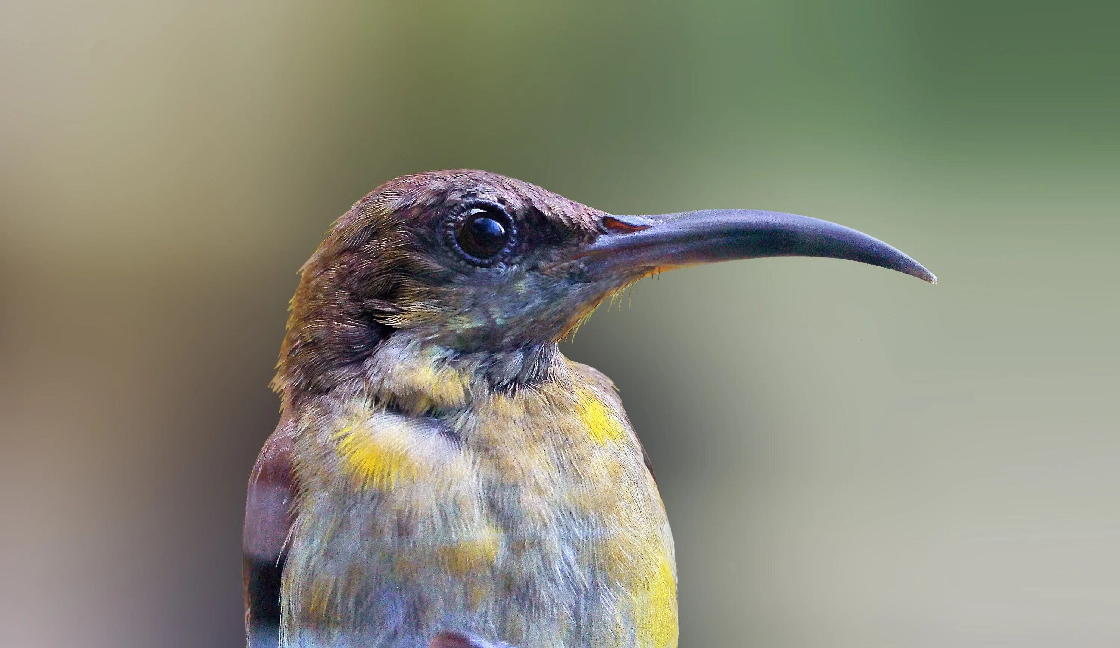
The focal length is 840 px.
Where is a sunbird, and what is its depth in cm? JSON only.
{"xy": [478, 422], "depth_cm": 4.8}
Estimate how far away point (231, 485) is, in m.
0.058
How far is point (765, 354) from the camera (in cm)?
6.3
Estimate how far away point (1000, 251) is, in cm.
6.1
